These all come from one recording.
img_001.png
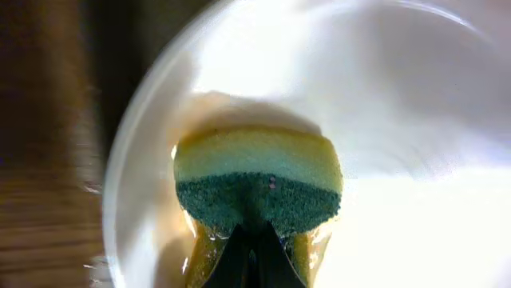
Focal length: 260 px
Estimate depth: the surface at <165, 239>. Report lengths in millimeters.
About 106 mm.
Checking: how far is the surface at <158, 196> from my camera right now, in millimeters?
About 102 mm.
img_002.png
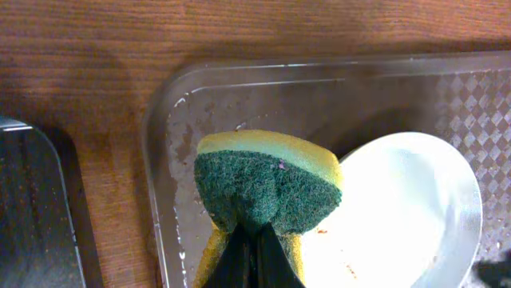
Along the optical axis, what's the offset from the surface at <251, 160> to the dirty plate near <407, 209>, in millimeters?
About 162 mm.
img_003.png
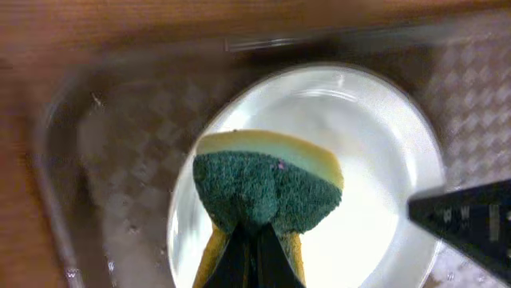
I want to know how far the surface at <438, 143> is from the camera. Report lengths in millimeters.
About 208 mm.
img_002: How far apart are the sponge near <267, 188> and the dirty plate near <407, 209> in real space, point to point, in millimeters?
About 220 mm.
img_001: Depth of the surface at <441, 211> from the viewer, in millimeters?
About 117 mm.
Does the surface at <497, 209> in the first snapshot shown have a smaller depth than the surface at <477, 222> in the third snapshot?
Yes.
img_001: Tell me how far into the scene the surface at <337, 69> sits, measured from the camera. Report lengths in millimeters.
About 97 mm.
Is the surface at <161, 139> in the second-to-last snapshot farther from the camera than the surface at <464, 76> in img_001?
Yes.
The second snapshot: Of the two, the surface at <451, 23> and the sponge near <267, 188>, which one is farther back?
The surface at <451, 23>.
